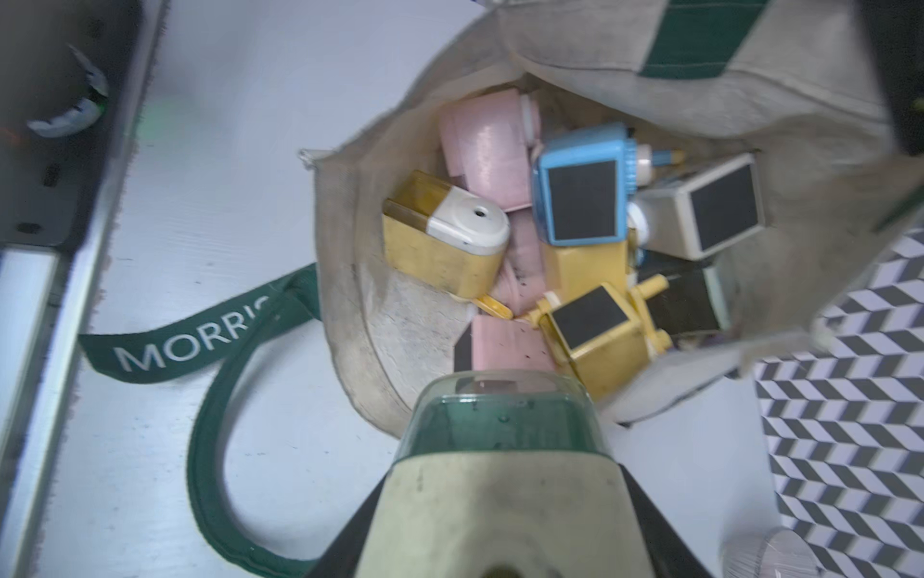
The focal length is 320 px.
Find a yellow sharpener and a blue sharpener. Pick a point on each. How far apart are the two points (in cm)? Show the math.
Yellow sharpener: pixel (444, 227), depth ≈ 20.6 cm
Blue sharpener: pixel (585, 169), depth ≈ 18.6 cm
Gap in the image plane ≈ 8.7 cm
Depth gap = 20.6 − 18.6 = 2.0 cm
Total distance = √(gap in the image plane² + depth gap²) = √(8.7² + 2.0²) = 8.9 cm
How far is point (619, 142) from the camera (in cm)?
17.8
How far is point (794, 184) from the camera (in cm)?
19.1
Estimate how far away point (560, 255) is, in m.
0.212
